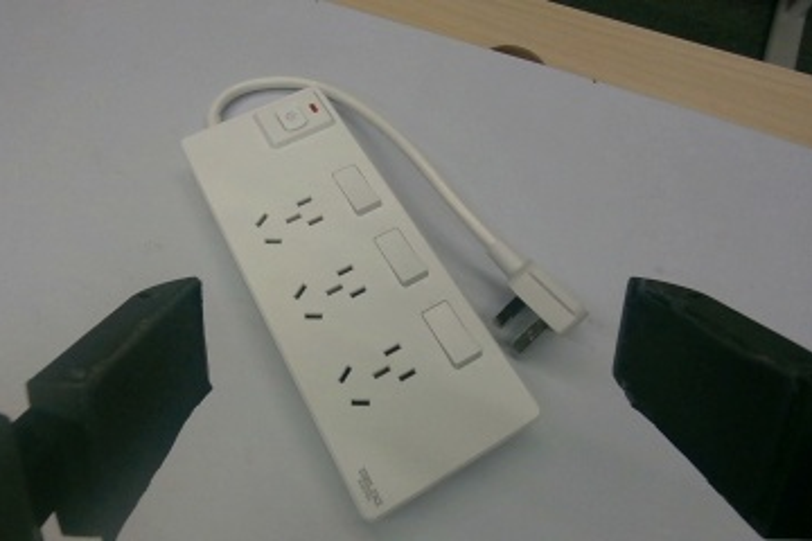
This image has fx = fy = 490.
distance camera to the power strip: 20.9 cm.
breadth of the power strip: 8.3 cm.
